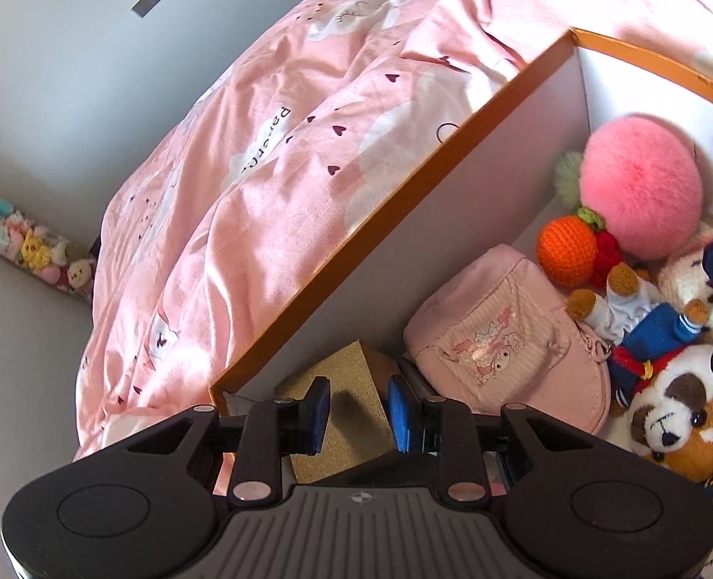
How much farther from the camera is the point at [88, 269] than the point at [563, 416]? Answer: around 1.422 meters
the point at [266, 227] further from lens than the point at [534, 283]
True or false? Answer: true
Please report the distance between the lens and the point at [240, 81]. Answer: around 0.549 meters
